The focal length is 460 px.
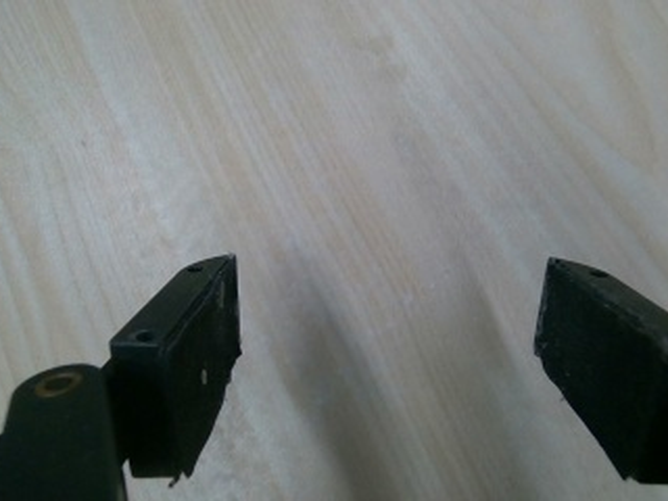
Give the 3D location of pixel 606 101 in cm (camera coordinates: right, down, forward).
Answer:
(7.9, -4.3, 12.9)

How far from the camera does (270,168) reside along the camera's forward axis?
132 millimetres

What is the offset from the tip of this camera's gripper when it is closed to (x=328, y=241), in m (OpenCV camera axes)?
(-0.013, -0.009, 0.016)

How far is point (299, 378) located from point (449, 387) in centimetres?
4.0

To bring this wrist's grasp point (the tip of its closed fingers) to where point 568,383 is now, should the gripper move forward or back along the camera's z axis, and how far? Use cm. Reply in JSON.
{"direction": "back", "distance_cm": 2.9}

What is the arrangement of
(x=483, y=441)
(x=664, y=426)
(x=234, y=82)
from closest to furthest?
(x=664, y=426), (x=483, y=441), (x=234, y=82)

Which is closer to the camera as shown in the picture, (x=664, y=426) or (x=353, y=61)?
(x=664, y=426)

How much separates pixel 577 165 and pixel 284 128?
0.085 meters

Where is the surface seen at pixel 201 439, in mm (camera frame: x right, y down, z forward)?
(-22, 32, 76)

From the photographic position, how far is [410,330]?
0.123 metres

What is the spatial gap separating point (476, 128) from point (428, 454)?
0.298 feet

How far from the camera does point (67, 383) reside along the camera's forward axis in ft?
0.210

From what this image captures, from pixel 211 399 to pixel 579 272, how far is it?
0.070 meters

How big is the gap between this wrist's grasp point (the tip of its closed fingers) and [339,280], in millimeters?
17

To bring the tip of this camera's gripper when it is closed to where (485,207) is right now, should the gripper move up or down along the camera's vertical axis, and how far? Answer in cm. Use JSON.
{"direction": "up", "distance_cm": 1.8}

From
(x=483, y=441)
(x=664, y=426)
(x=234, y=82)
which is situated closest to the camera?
(x=664, y=426)

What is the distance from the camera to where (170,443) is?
6.8 cm

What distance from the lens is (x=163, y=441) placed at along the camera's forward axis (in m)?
0.068

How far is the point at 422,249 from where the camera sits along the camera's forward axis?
0.413 feet

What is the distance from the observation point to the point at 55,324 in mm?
129

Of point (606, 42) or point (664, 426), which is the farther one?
point (606, 42)

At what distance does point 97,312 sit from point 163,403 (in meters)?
0.076

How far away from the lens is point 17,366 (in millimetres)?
128

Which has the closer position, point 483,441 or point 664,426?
point 664,426

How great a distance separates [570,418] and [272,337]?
0.082m

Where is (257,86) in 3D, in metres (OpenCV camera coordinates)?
(-0.023, -0.049, 0.137)

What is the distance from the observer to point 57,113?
13.9 cm
